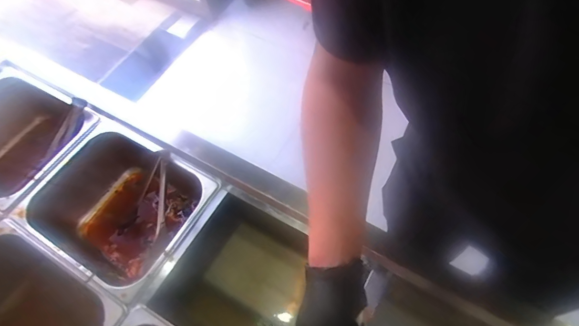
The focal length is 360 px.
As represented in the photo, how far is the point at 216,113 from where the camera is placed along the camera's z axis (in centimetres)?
242.8

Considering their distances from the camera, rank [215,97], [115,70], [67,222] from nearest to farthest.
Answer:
1. [67,222]
2. [115,70]
3. [215,97]

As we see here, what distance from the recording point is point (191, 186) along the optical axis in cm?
90.8

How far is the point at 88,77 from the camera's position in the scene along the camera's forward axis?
188.4 cm

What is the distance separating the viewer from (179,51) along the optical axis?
2.101 meters

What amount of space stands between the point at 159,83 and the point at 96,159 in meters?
1.381

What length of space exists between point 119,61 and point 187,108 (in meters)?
0.486

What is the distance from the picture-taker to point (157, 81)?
1990mm

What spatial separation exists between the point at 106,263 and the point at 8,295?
0.178 m

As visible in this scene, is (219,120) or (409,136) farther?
(219,120)

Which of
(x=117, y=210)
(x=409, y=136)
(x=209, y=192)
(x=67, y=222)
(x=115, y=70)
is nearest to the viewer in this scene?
(x=409, y=136)

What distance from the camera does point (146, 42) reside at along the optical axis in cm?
202.3

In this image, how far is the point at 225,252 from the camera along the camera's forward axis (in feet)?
2.447

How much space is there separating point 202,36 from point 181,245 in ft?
6.680

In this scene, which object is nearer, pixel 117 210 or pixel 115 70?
pixel 117 210

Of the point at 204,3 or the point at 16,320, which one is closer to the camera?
the point at 16,320

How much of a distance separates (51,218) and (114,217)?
13.9cm

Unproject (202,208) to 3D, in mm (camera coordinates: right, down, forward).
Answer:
(-157, 83, 653)

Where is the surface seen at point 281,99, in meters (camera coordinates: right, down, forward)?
(-0.060, -0.493, 2.772)

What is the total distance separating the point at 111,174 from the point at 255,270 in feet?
1.280

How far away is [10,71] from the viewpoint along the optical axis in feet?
2.703

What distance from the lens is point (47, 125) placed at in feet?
3.149

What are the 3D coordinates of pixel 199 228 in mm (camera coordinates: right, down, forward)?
(-161, 117, 645)
